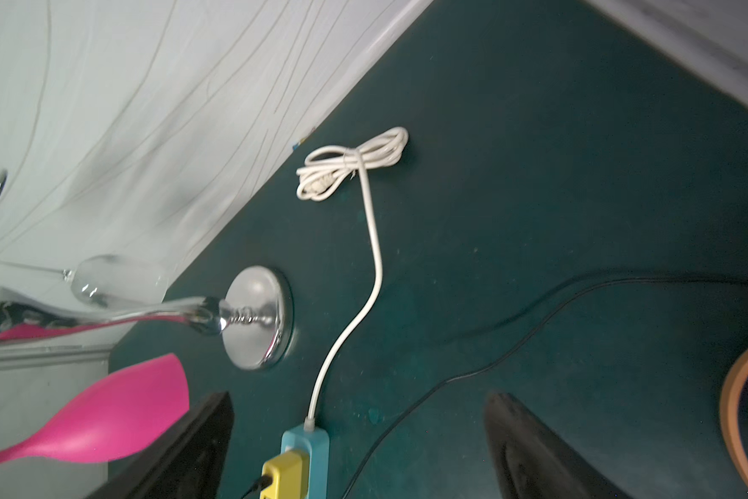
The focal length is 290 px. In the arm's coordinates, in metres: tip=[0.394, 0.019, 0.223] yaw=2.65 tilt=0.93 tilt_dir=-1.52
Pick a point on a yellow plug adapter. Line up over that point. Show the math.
Yellow plug adapter: at (287, 468)
Spot straight below the gripper: (482, 367)
Gap right in the picture ≈ -0.190 m
Gap up in the picture ≈ -0.098 m
Picture right, in the arm's axes = (cos(yaw), sin(yaw)) = (cos(2.65), sin(2.65)) = (-0.882, 0.472)
Picture up, in the arm's axes = (-sin(yaw), cos(yaw)) = (-0.472, -0.882)
Move = gap right * picture right + gap up * picture up = -0.190 * (-0.882, 0.472) + (-0.098) * (-0.472, -0.882) = (0.214, -0.003) m
Target = tip + move = (0.394, 0.019) + (0.214, -0.003) = (0.608, 0.016) m
Length of the move = sqrt(0.214^2 + (-0.003)^2) = 0.214 m
Lined up before moving (within 0.02 m)? 0.214 >= 0.02, so no
